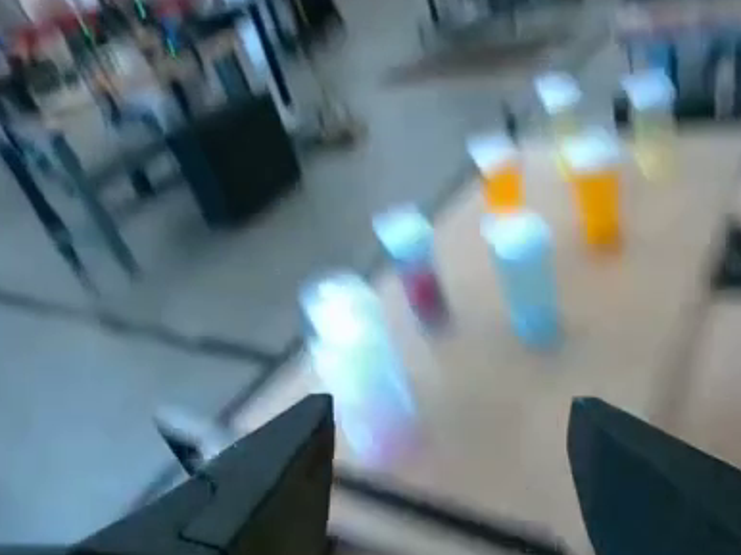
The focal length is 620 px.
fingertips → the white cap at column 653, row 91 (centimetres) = 37.6
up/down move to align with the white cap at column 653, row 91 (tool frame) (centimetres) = up by 5.7
